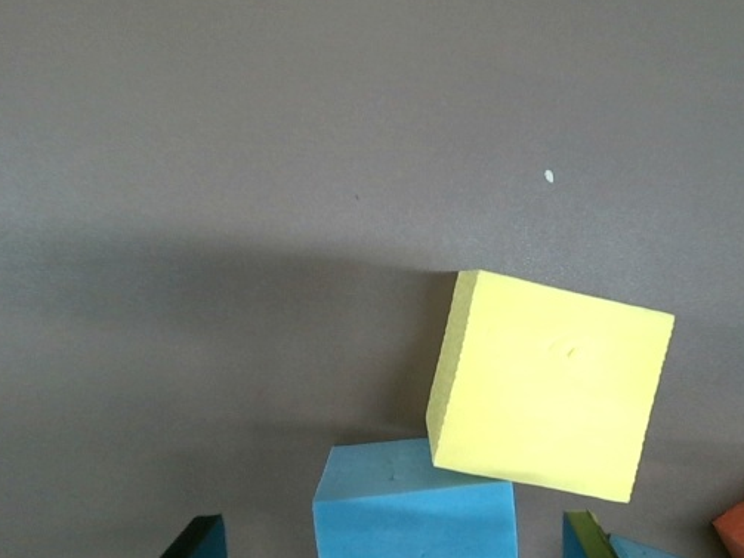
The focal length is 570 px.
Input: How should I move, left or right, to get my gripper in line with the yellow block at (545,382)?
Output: Right.
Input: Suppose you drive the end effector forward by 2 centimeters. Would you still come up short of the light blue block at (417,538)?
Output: No.
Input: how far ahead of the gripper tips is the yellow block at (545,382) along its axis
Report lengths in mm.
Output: 8 millimeters.
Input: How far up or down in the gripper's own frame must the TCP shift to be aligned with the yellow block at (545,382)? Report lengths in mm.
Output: Up 39 millimeters.
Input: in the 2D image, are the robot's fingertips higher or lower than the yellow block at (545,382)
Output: Lower.
